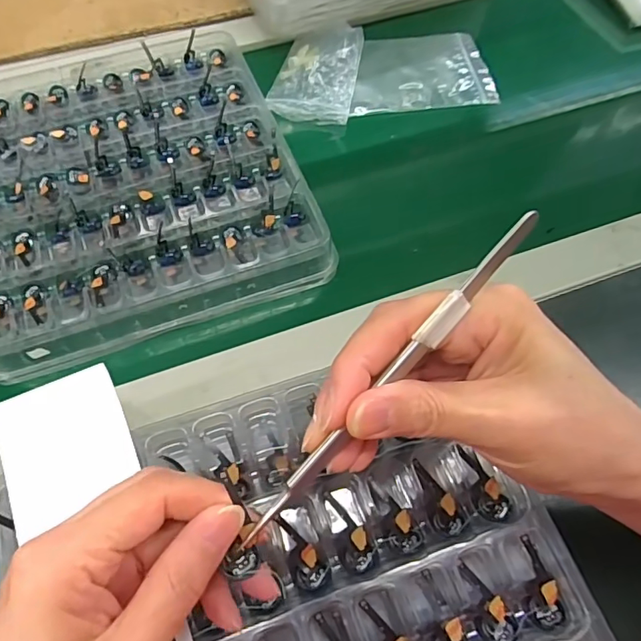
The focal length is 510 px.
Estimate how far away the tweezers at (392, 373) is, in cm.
17.8
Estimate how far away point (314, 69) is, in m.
0.471
